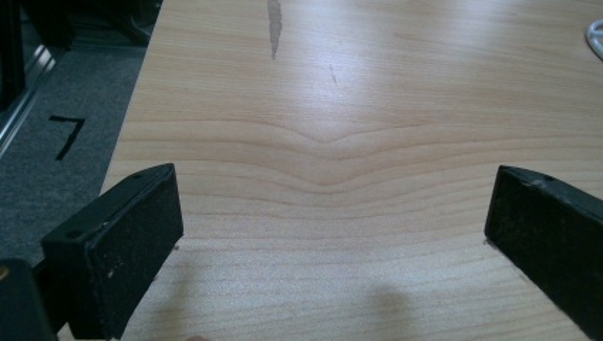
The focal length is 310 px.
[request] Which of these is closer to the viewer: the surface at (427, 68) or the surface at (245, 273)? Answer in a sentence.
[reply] The surface at (245, 273) is in front.
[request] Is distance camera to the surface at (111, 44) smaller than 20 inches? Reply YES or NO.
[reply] NO.
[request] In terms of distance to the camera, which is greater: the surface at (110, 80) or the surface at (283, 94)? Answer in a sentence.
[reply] The surface at (110, 80) sits farther back.
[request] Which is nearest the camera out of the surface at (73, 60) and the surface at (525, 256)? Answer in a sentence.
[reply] The surface at (525, 256) sits closer.
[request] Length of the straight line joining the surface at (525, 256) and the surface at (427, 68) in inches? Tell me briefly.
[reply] roughly 6.1 inches
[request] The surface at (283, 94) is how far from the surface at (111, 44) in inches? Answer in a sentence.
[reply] My estimate is 57.4 inches.
